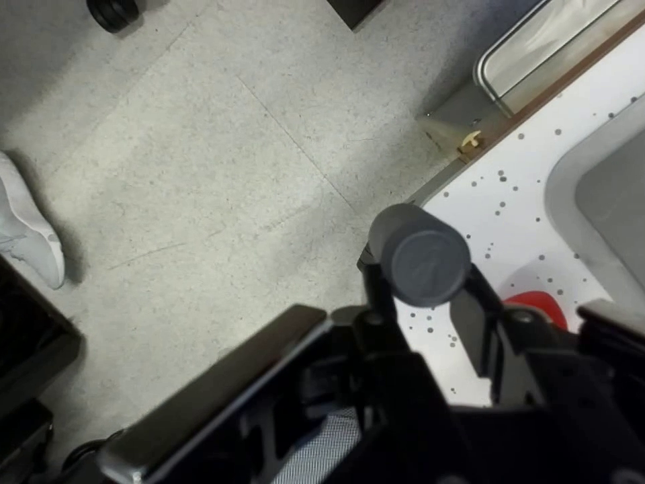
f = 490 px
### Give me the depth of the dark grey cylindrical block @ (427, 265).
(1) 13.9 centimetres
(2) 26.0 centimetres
(1)

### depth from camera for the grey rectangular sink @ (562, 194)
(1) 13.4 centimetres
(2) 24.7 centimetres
(2)

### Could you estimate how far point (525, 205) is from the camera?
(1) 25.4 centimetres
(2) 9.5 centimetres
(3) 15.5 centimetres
(1)

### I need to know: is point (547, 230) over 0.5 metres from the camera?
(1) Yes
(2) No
(2)

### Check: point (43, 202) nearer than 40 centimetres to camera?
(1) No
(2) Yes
(1)

